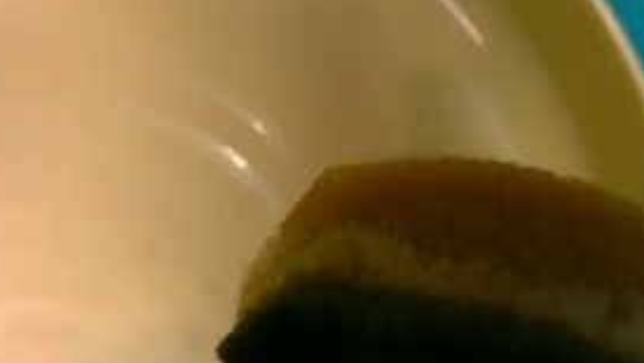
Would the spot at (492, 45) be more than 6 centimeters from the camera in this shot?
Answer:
Yep.
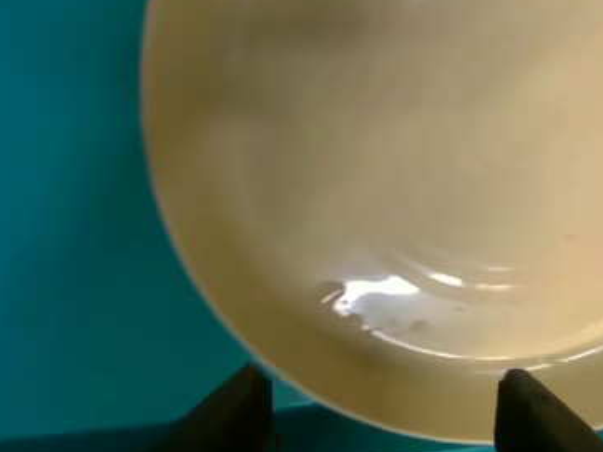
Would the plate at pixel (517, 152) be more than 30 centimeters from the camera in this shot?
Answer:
Nope.
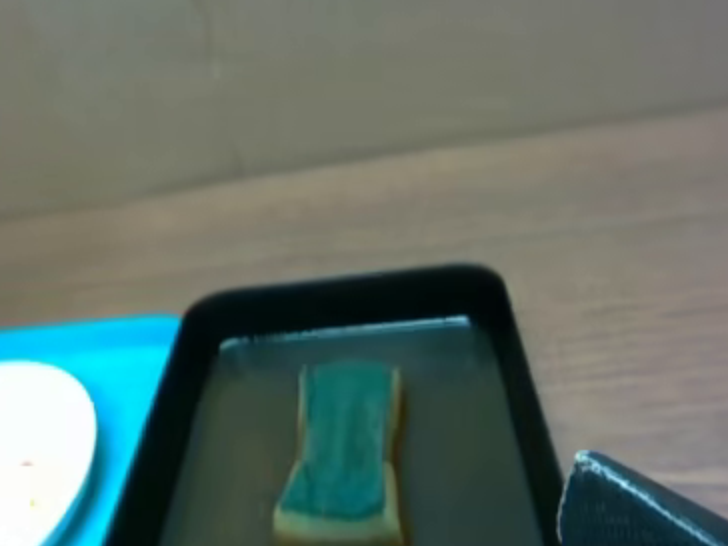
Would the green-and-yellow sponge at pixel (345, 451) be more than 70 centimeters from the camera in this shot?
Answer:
Nope.
